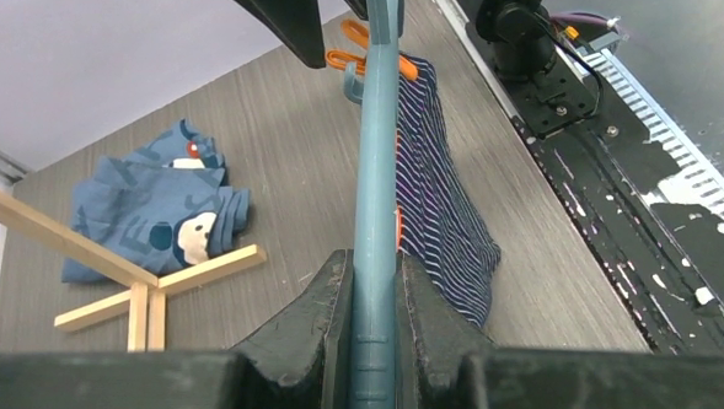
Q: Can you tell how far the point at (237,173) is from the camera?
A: 68.1 centimetres from the camera.
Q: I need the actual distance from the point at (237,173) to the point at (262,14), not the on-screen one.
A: ~37.3 centimetres
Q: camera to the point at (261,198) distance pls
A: Roughly 64.7 centimetres from the viewpoint.
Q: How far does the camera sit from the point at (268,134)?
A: It's roughly 69.8 centimetres from the lens.
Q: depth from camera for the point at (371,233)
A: Close to 13.2 centimetres.
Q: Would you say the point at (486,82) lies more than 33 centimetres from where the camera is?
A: yes
